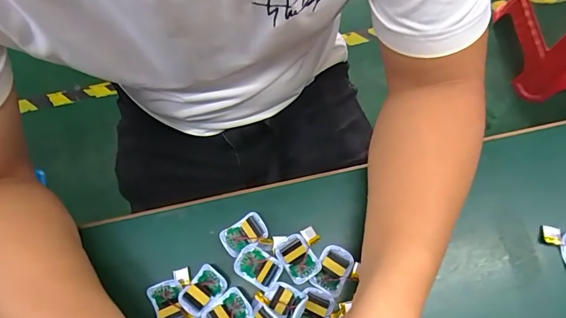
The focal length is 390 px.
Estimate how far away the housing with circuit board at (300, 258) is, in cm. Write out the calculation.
Opposite edges: (284, 238), (310, 278)
Actual size: about 4.4 cm
Size in pixels = sqrt((310 - 284)^2 + (278 - 238)^2) = 48 px
Depth = focal length * actual size / size in pixels = 390 * 4.4 / 48 = 35.8 cm
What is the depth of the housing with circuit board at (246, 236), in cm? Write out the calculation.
Opposite edges: (223, 247), (264, 221)
Actual size: about 4.5 cm
Size in pixels = sqrt((264 - 223)^2 + (247 - 221)^2) = 49 px
Depth = focal length * actual size / size in pixels = 390 * 4.5 / 49 = 35.8 cm
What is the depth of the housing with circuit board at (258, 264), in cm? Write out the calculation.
Opposite edges: (239, 254), (277, 280)
Actual size: about 4.3 cm
Size in pixels = sqrt((277 - 239)^2 + (280 - 254)^2) = 46 px
Depth = focal length * actual size / size in pixels = 390 * 4.3 / 46 = 36.5 cm
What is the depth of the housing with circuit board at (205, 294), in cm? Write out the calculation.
Opposite edges: (219, 272), (185, 310)
Actual size: about 4.6 cm
Size in pixels = sqrt((219 - 185)^2 + (310 - 272)^2) = 51 px
Depth = focal length * actual size / size in pixels = 390 * 4.6 / 51 = 35.2 cm
